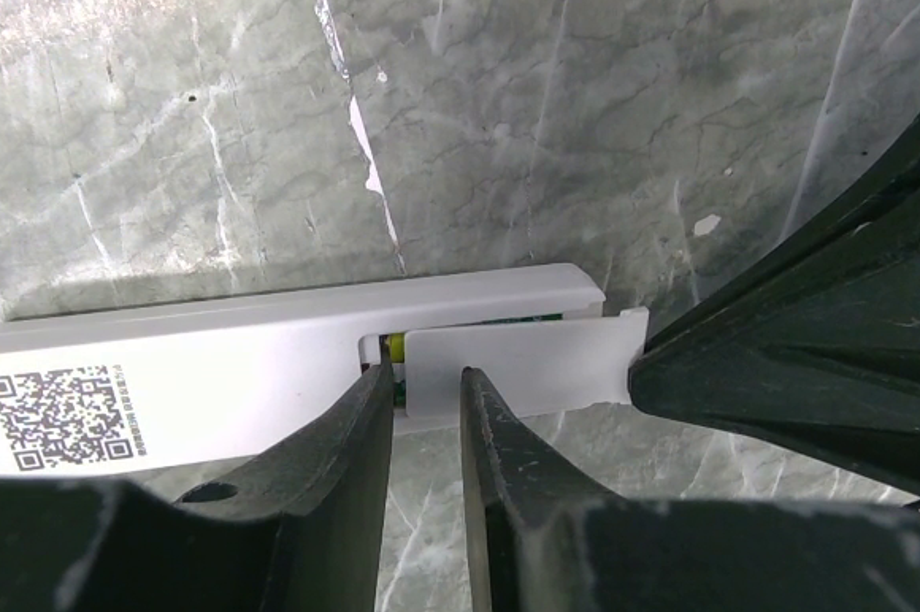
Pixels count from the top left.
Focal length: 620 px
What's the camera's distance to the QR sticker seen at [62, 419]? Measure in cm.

14

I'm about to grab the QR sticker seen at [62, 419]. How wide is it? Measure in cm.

3

